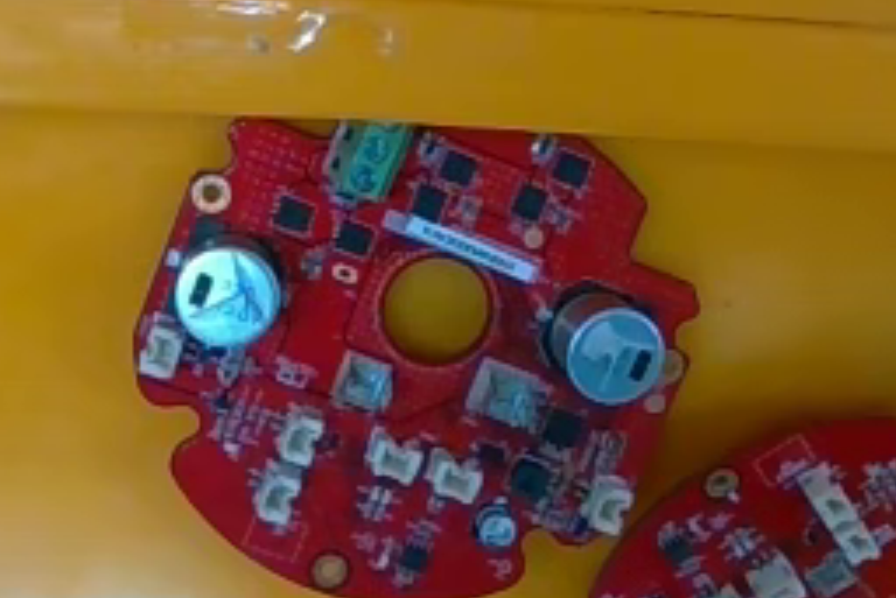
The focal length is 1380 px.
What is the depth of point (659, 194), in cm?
23.4
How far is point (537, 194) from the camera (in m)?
0.224
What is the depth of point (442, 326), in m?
0.236
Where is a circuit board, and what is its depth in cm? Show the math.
Pixel: (267, 299)
Edges: (138, 349), (676, 382)
Size in the image = sqrt((676 - 138)^2 + (382 - 349)^2) = 539 px
Physical size ≈ 9.2 cm
Distance from the camera = focal length * physical size / size in the image = 1380 * 9.2 / 539 = 23.6 cm
